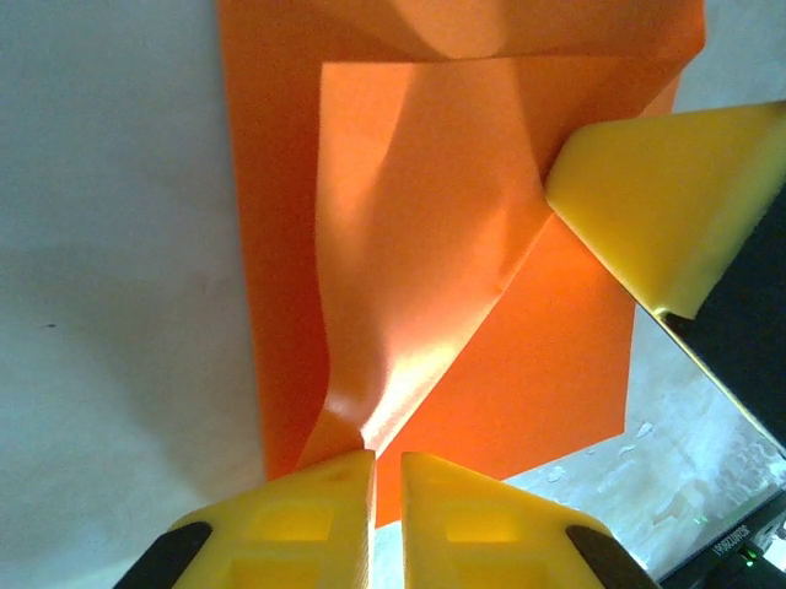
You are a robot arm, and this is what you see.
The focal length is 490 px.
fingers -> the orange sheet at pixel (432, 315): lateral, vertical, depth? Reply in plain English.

From the current fingertip position, the orange sheet at pixel (432, 315) is reached by moving 0 inches to the right, 1 inch up and 0 inches forward.

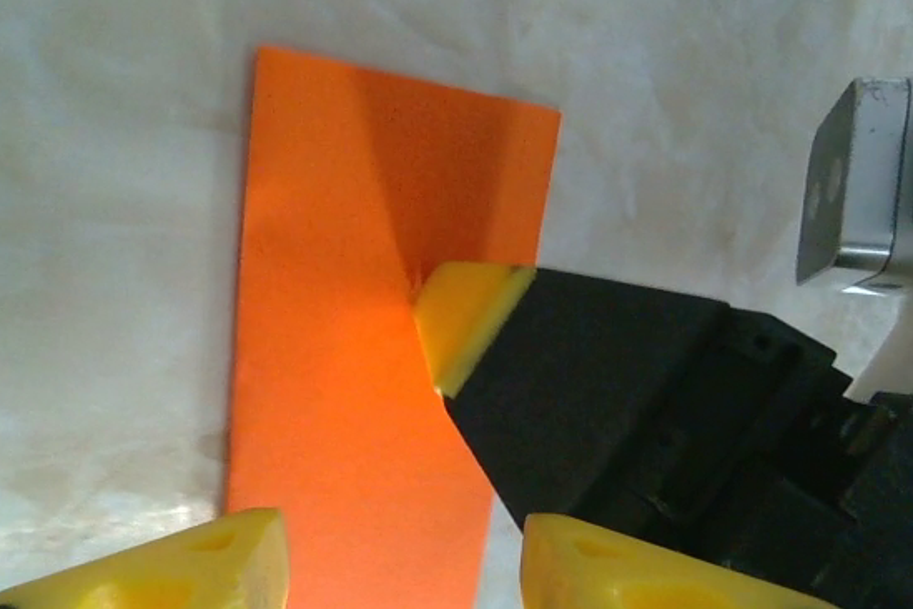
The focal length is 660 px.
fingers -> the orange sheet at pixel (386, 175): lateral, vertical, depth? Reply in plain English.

From the current fingertip position, the orange sheet at pixel (386, 175) is reached by moving 0 inches to the left, 1 inch up and 3 inches forward.

